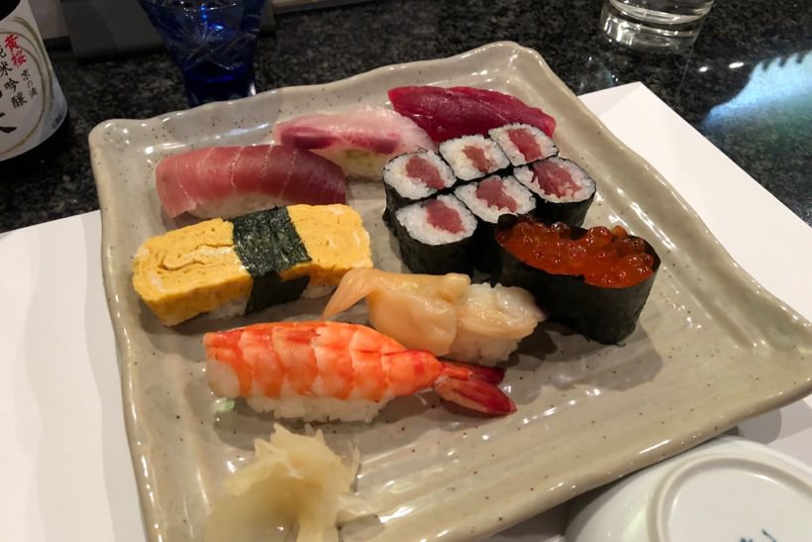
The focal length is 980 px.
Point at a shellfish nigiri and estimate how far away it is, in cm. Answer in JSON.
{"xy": [441, 312], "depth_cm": 29.9}
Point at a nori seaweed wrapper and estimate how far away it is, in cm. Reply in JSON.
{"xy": [578, 294], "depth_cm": 30.6}
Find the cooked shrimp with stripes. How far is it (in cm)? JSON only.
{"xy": [337, 373], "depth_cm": 28.4}
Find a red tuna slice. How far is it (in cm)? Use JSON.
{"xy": [247, 176], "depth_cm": 34.3}
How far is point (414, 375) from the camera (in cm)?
28.8
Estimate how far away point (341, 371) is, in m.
0.284
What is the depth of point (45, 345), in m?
0.312
